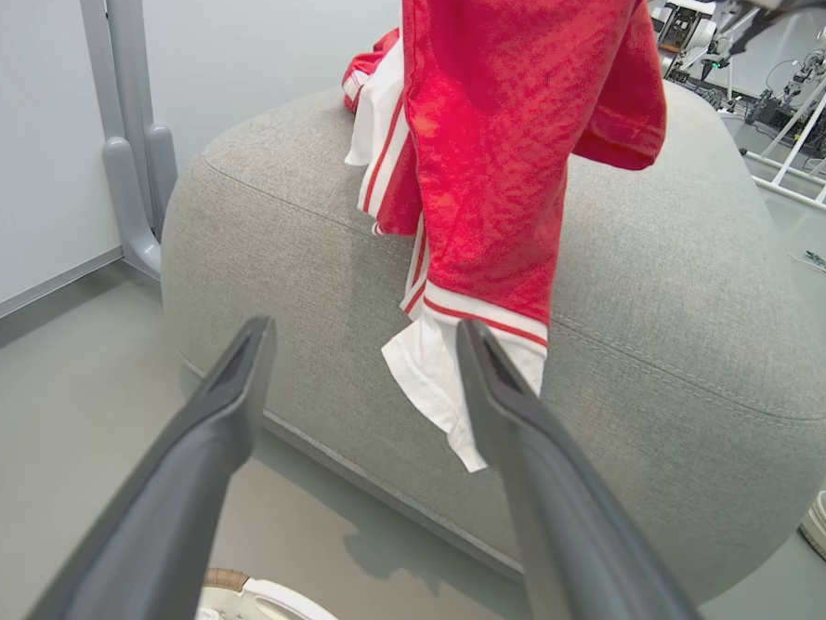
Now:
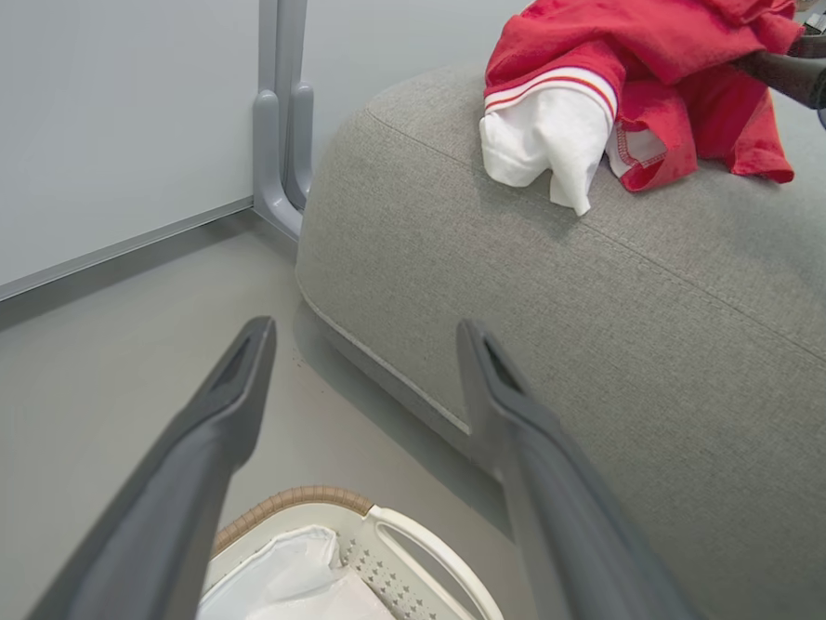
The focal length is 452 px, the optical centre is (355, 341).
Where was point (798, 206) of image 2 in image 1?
[614, 213]
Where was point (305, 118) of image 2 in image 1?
[166, 159]
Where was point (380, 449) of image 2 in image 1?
[282, 494]
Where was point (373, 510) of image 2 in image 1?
[247, 585]
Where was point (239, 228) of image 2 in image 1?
[117, 278]
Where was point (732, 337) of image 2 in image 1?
[563, 352]
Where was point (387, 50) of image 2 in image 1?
[245, 83]
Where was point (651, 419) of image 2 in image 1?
hidden
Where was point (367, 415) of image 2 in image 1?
[266, 459]
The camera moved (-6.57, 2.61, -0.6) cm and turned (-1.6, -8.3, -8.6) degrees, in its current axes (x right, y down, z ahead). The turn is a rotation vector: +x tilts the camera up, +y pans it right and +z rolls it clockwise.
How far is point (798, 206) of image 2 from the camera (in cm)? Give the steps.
In image 1: (614, 213)
Lens distortion: too large to triangulate
Depth by eye ≈ 32.5 cm
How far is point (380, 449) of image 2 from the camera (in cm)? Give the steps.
In image 1: (282, 494)
Lens distortion: small
Without the rotation = (282, 494) rotated by (1.6, 8.3, 8.6) degrees = (328, 470)
Shift in x = 328 - 380 = -52 px
Pixels from centre = 328 - 355 = -27 px
Depth = (focal length × move right - pixels from centre × move ahead) / shift = (452 × (-6.57) - (-27) × (-0.6)) / (-52) = (-2969.64 - 16.2) / (-52) = -2985.84 / (-52) = 57.4 cm
